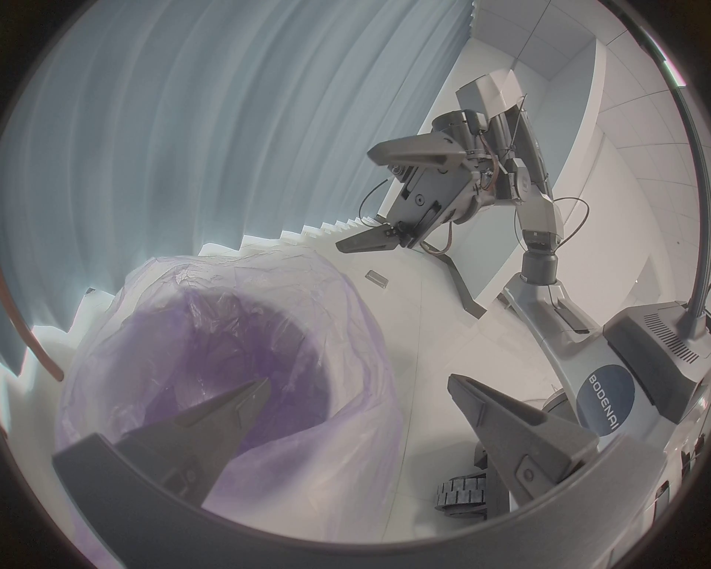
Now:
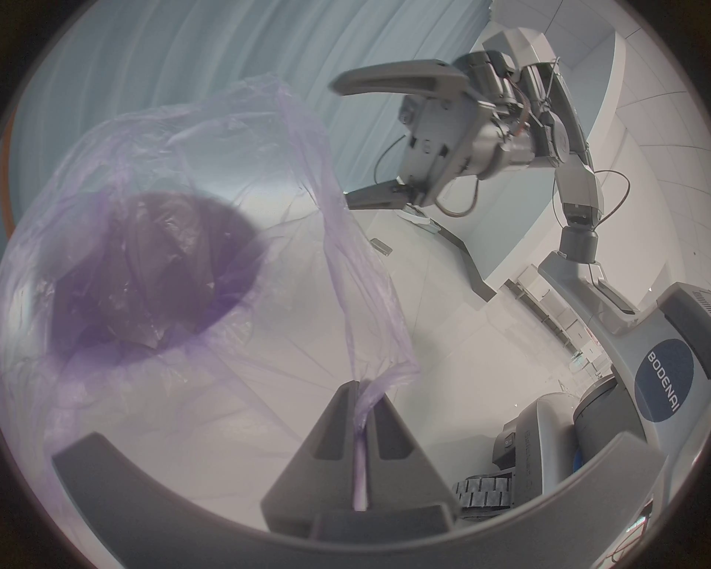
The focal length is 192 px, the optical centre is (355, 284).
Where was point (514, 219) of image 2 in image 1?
[499, 238]
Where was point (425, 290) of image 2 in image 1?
[422, 319]
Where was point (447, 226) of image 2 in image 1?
[434, 244]
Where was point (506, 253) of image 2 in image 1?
[493, 272]
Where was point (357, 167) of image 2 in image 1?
[348, 197]
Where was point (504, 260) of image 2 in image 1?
[492, 279]
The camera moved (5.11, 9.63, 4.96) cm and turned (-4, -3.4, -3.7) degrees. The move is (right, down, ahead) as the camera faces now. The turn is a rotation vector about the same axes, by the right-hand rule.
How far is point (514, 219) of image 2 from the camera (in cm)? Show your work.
Match in image 1: (499, 238)
Lens distortion: too large to triangulate
Depth ≈ 103.0 cm
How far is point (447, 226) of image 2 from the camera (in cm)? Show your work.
Match in image 1: (434, 244)
Lens distortion: too large to triangulate
Depth ≈ 187.0 cm
